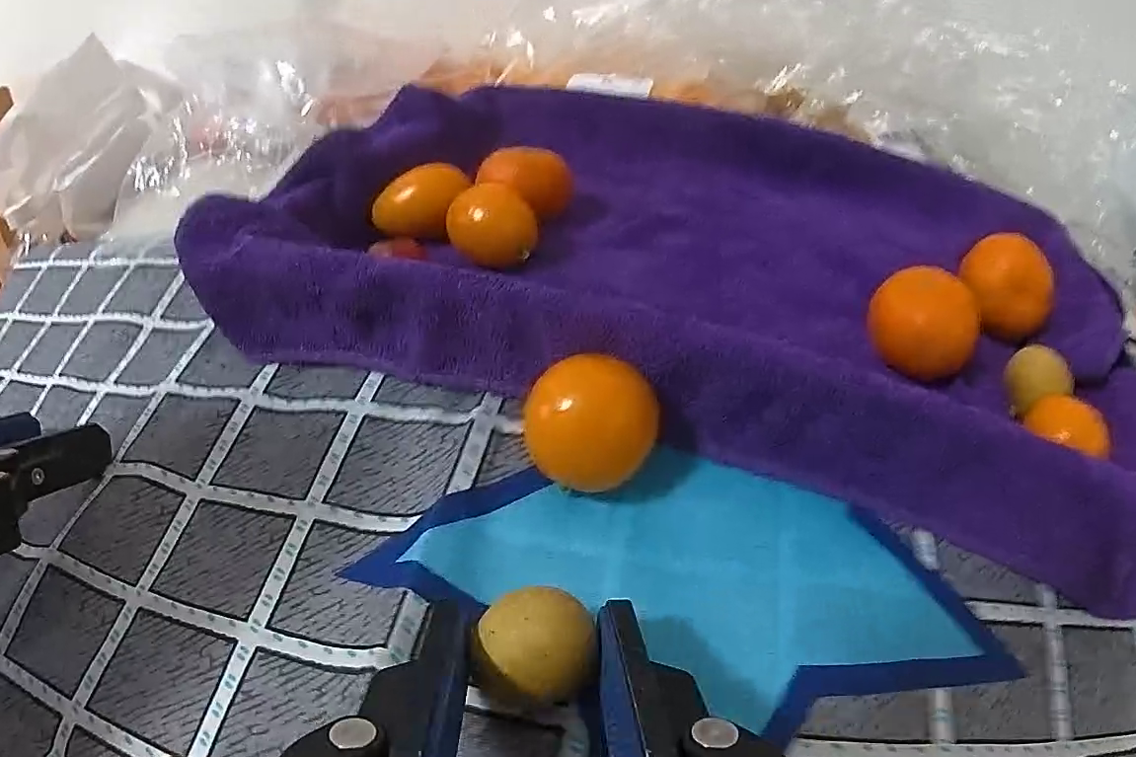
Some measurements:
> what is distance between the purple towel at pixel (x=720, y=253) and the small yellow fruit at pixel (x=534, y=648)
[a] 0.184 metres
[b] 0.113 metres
[a] 0.184 metres
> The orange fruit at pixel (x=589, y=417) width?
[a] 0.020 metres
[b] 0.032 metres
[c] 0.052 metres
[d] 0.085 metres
[b] 0.032 metres
